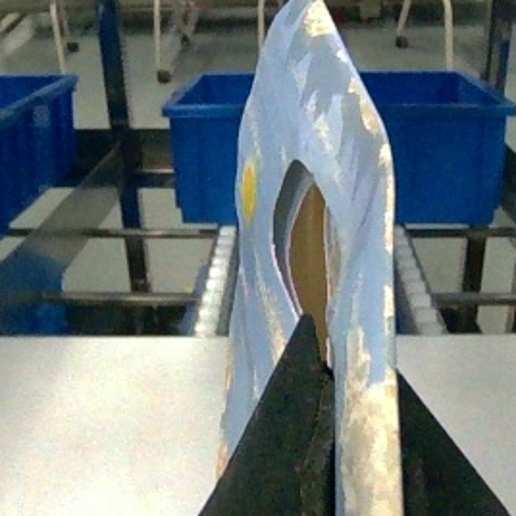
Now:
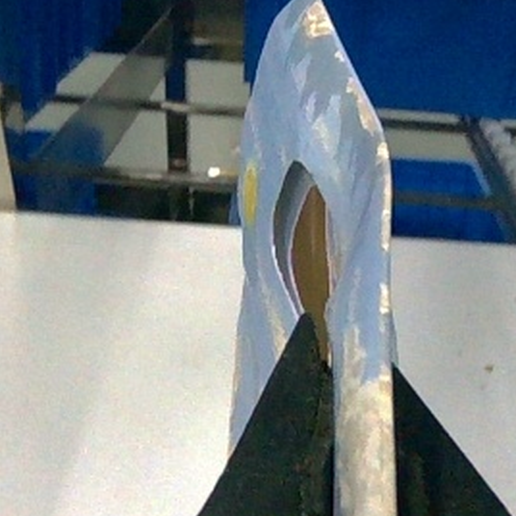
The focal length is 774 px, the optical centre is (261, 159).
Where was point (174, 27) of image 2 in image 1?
[124, 160]
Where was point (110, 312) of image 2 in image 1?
[25, 414]
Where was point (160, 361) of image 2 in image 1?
[61, 449]
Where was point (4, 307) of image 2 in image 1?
out of view
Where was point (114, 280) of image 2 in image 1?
[30, 387]
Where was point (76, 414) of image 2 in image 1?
out of view
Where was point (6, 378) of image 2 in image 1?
out of view
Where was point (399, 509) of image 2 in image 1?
on the gripper
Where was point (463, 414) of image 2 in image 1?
hidden
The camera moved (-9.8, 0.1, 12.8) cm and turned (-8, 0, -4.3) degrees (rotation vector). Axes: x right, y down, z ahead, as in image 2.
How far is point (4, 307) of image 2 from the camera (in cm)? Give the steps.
Match in image 1: out of view, so can't triangulate
Estimated depth ≈ 47.8 cm
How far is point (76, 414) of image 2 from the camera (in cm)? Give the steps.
Match in image 1: out of view, so can't triangulate
Estimated depth ≈ 41.4 cm
